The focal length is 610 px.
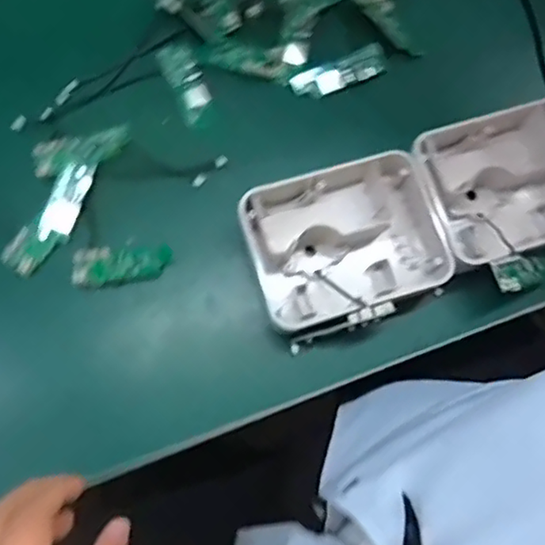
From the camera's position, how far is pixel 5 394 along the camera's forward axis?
46.4 centimetres

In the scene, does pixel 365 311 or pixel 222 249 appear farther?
pixel 222 249

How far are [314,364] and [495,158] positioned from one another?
8.38 inches

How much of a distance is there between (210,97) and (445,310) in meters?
0.237

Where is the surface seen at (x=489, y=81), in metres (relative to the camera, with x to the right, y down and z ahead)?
(0.164, -0.145, 0.465)

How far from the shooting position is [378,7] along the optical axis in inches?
18.95

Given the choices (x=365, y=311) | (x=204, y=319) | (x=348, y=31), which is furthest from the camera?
(x=348, y=31)

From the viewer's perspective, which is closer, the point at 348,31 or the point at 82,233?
the point at 82,233

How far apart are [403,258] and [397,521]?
0.208 m

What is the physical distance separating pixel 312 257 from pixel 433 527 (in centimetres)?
21.5

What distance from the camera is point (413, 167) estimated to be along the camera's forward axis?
425 mm

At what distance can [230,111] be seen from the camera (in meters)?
0.462

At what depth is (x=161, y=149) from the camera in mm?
452

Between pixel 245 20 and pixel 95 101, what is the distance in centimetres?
13.5

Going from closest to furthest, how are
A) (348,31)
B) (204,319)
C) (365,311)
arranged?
(365,311) < (204,319) < (348,31)

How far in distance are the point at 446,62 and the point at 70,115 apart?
0.290 m

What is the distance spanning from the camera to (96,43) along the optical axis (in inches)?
20.34

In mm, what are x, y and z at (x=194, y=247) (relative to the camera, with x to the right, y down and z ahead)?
(-58, -19, 450)

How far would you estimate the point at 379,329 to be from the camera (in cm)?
45.1

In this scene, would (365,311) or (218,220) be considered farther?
(218,220)

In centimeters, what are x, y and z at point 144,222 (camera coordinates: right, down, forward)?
(-9.4, -3.7, 44.3)

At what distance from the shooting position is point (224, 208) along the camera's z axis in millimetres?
456

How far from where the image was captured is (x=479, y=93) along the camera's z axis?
0.472 meters
